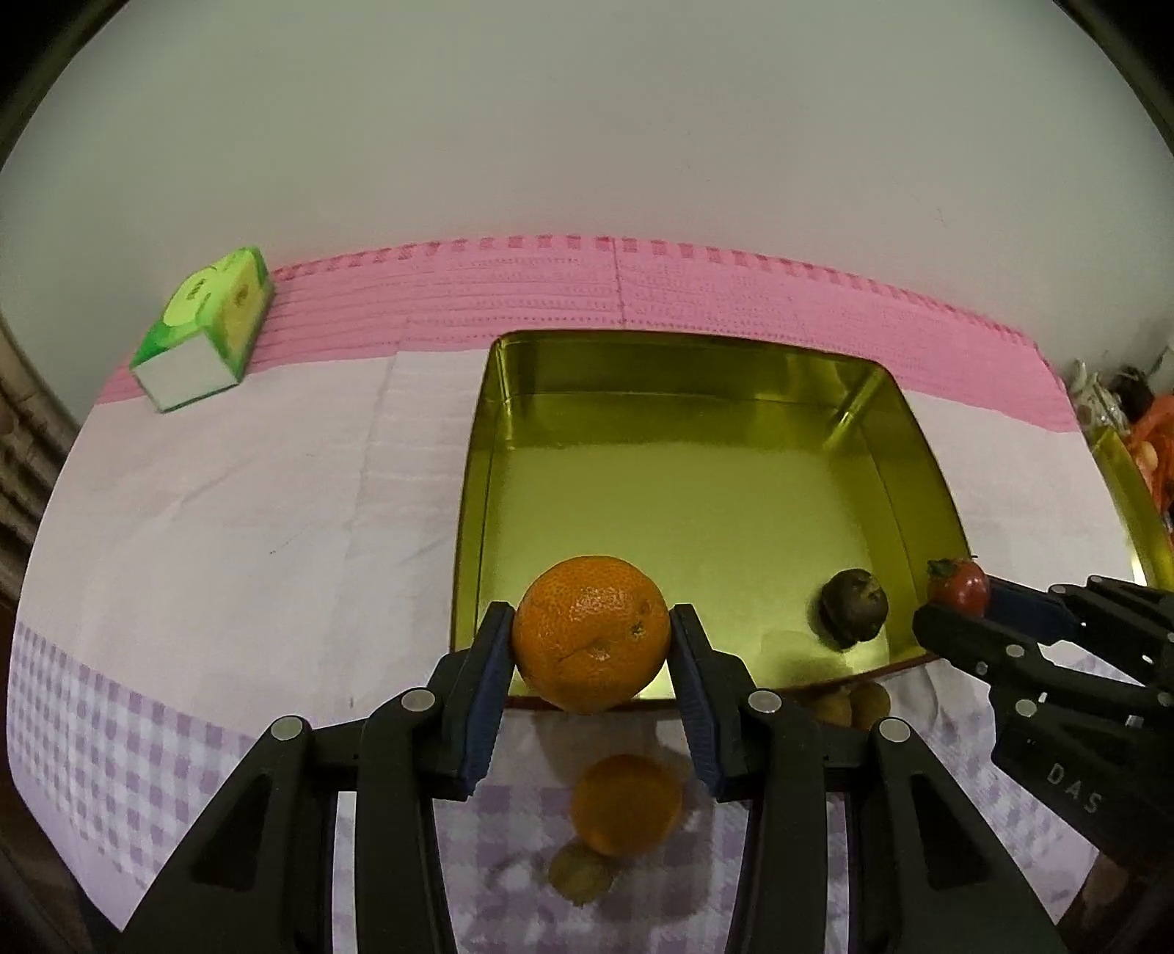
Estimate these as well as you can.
[INFO] far object the small brownish-green round fruit @ (870, 697) vs the orange @ (588, 637): small brownish-green round fruit
[INFO] the orange @ (588, 637) physical width (cm): 4.0
